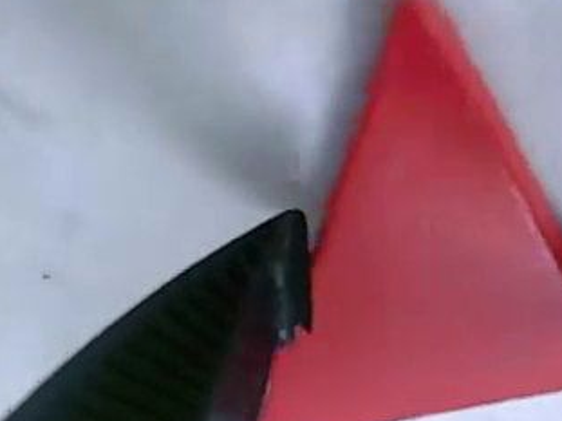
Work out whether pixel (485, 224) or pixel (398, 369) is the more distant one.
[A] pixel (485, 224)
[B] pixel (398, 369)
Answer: B
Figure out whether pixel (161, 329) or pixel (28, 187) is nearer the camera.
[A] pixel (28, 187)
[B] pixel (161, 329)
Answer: B
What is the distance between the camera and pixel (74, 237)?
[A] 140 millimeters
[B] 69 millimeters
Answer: A
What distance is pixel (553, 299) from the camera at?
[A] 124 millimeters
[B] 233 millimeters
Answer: A
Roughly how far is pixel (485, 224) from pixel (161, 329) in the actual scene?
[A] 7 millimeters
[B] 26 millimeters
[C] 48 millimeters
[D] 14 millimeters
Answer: C
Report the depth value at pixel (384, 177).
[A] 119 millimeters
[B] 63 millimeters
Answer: A
